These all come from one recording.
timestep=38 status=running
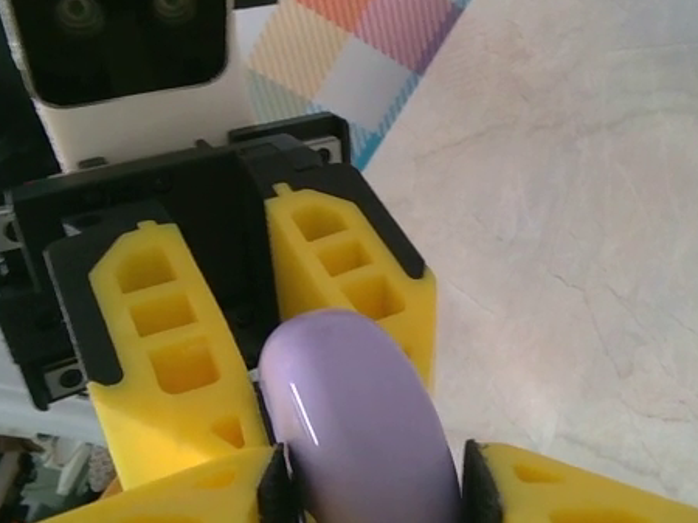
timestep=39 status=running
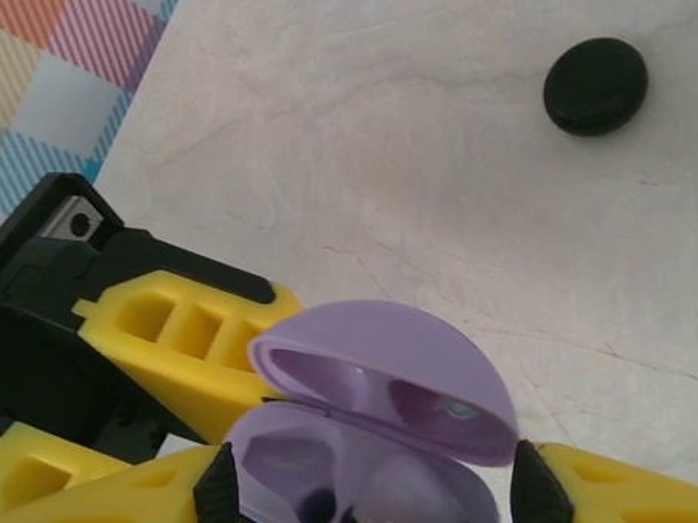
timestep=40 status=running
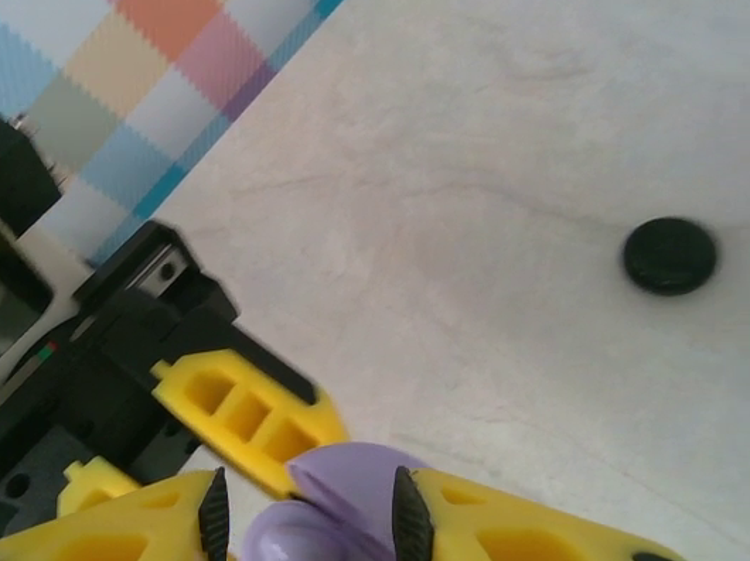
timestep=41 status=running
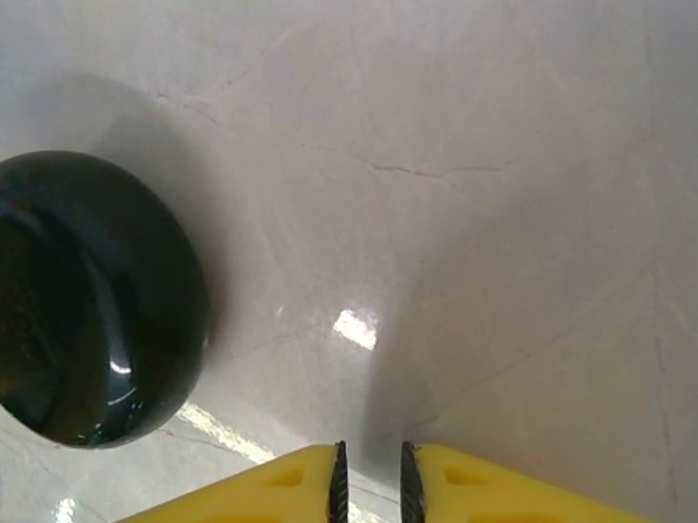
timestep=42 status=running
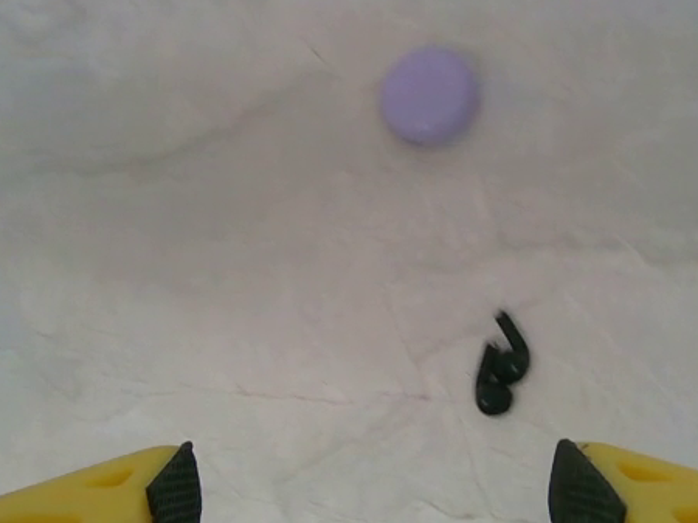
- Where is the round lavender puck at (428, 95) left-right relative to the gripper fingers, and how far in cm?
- 3.0 centimeters to the right
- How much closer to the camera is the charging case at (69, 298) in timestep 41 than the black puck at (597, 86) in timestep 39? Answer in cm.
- 20.1 centimeters
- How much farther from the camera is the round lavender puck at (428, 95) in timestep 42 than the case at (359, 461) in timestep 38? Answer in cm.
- 21.9 centimeters
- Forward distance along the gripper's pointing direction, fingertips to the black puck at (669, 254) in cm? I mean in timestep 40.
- about 22.6 centimeters
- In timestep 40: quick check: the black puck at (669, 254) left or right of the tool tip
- right
